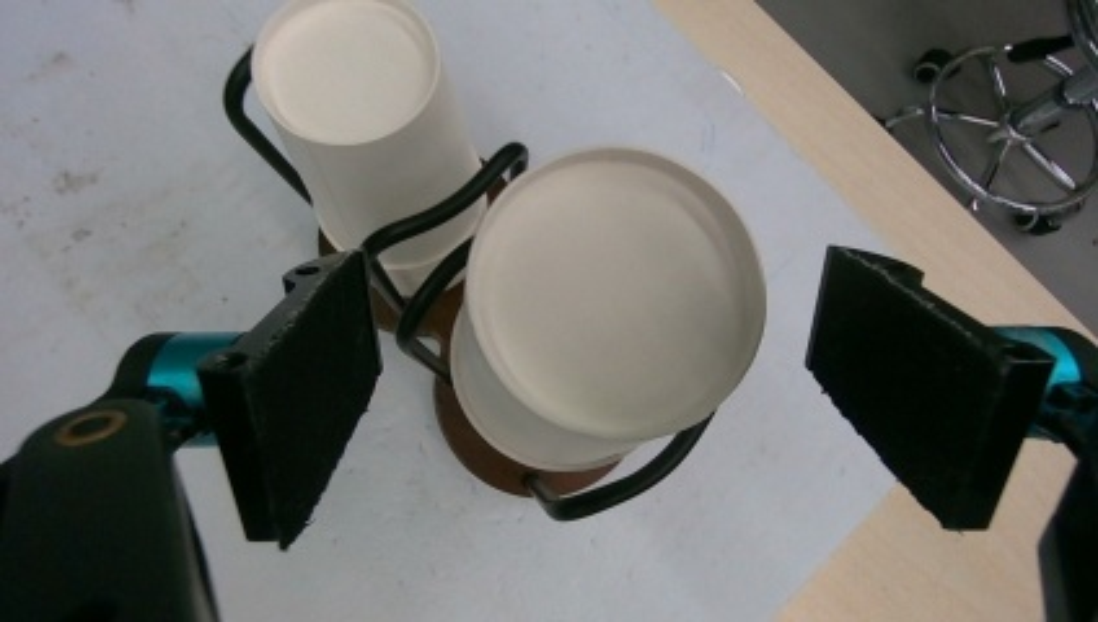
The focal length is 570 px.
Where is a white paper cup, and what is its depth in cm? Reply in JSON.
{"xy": [607, 333], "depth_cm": 11.3}
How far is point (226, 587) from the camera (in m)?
0.26
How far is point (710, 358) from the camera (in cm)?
11.3
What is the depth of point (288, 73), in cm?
16.0
